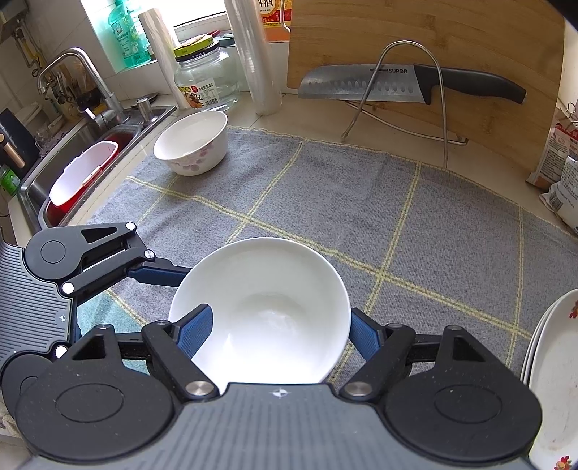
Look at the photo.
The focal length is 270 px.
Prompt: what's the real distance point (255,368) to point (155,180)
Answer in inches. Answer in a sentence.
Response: Point (155,180) lies at a distance from point (255,368) of about 13.3 in.

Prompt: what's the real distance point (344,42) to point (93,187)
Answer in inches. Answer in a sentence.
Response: Point (93,187) lies at a distance from point (344,42) of about 19.4 in.

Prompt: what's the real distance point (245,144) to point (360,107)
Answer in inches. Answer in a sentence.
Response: Point (360,107) lies at a distance from point (245,144) of about 6.7 in.

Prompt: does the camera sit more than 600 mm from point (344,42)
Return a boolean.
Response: False

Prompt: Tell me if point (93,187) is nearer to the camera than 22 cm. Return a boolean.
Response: False

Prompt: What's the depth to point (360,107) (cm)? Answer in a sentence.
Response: From the lens, point (360,107) is about 30.4 cm away.

